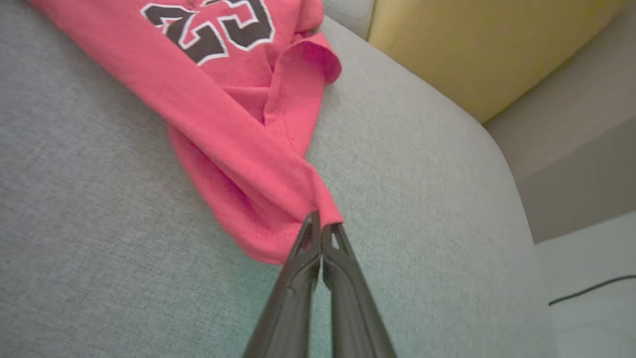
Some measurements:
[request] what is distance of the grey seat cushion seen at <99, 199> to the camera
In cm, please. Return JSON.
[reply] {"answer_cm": 12.6}
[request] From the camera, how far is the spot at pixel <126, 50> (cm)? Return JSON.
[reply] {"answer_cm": 14.3}
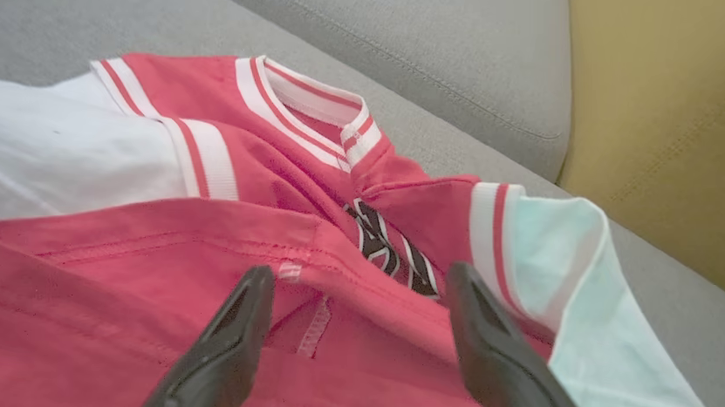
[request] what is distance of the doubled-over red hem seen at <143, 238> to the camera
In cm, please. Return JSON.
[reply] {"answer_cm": 13.7}
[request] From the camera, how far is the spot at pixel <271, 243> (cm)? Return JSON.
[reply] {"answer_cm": 13.7}
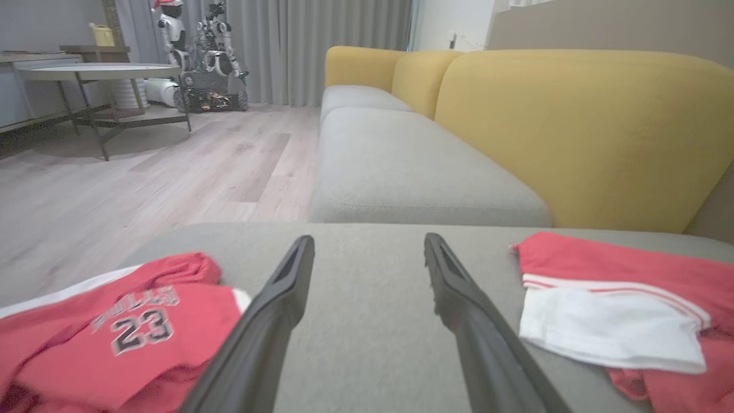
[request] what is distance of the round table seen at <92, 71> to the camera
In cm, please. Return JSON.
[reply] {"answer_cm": 133.0}
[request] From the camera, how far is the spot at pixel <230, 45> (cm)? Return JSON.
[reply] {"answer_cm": 276.6}
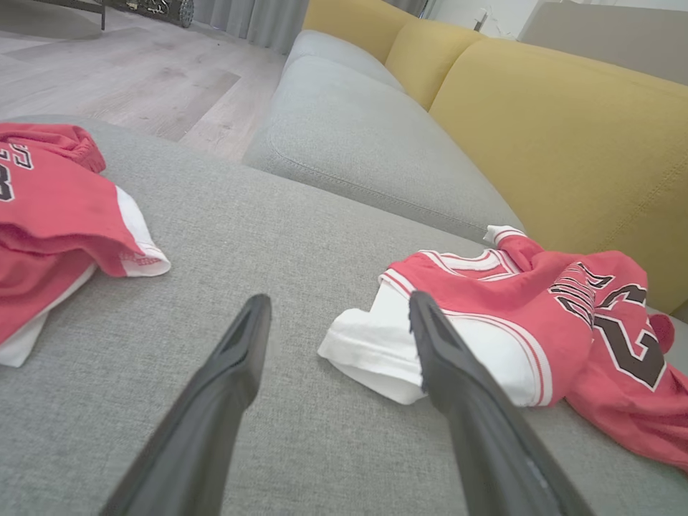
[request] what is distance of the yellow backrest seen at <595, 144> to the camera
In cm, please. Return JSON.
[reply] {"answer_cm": 67.1}
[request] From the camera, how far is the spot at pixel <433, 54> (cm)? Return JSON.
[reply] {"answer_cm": 163.5}
